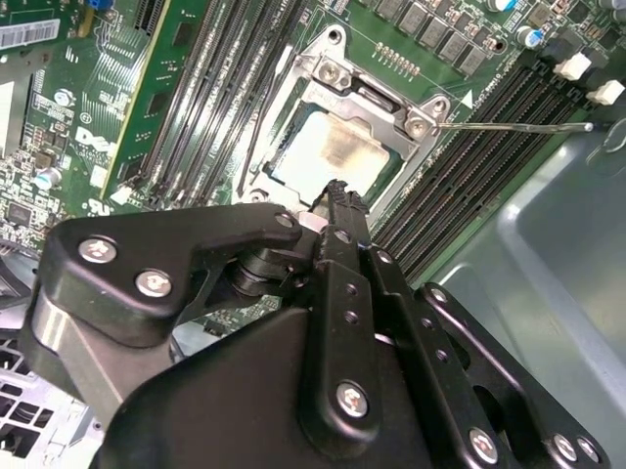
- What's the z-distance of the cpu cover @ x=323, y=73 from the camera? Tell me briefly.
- Estimated at 16.5 cm.
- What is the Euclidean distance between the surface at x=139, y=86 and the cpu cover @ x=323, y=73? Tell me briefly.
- I'd say 7.4 cm.
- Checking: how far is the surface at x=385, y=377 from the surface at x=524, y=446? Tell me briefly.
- Best guess: 3.4 cm.
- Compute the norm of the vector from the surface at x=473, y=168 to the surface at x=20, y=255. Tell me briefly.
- Approximately 26.4 cm.
